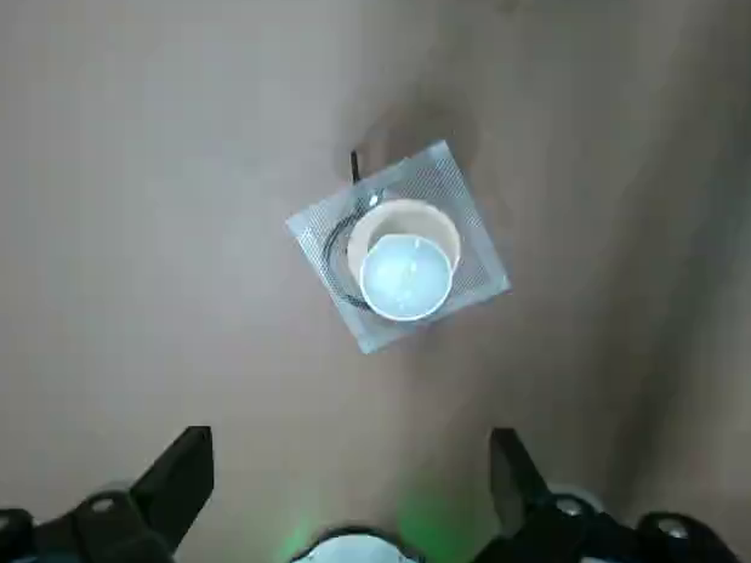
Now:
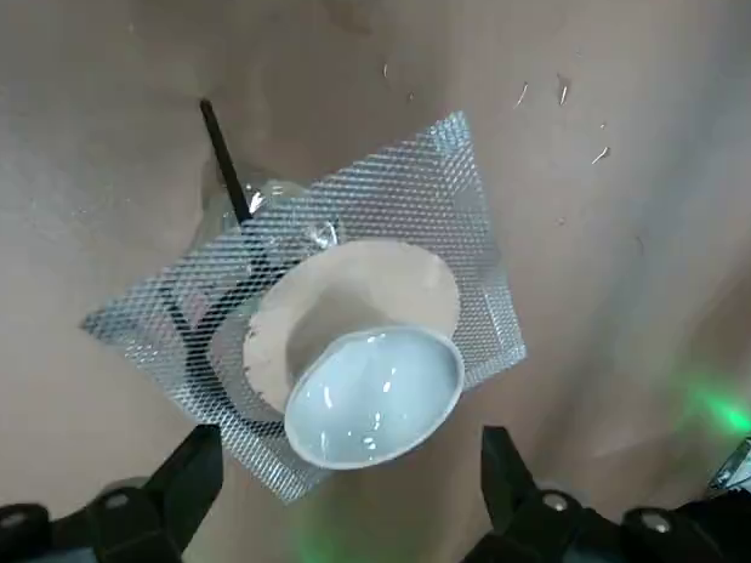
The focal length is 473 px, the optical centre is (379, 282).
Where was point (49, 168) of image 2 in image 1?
[280, 184]
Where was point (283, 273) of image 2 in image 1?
[366, 212]
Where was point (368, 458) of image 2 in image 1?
[399, 314]
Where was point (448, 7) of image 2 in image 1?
[492, 100]
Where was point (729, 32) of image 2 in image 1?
[733, 102]
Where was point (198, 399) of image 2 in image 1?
[326, 272]
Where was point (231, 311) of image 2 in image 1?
[343, 228]
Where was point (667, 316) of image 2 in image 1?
[745, 348]
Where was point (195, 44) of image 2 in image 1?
[352, 125]
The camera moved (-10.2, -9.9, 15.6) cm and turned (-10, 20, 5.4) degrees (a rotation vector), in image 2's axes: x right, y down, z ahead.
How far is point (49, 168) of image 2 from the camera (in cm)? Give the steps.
Match in image 1: (280, 184)
Lens distortion: small
Without the rotation = (280, 184) rotated by (10, -20, -5.4) degrees = (57, 90)
Disparity in y = 90 - 168 = -78 px
Pixels from centre = 90 - 282 = -192 px
Depth = (focal length * move down - pixels from centre * move ahead) / disparity = (473 * (-9.9) - (-192) * 15.6) / (-78) = (-4682.7 - (-2995.2)) / (-78) = -1687.5 / (-78) = 21.6 cm
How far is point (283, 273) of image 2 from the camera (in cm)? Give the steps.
Match in image 1: (366, 212)
Lens distortion: small
Without the rotation = (366, 212) rotated by (10, -20, -5.4) degrees = (175, 125)
Disparity in y = 125 - 273 = -148 px
Pixels from centre = 125 - 282 = -157 px
Depth = (focal length * move down - pixels from centre * move ahead) / disparity = (473 * (-9.9) - (-157) * 15.6) / (-148) = (-4682.7 - (-2449.2)) / (-148) = -2233.5 / (-148) = 15.1 cm
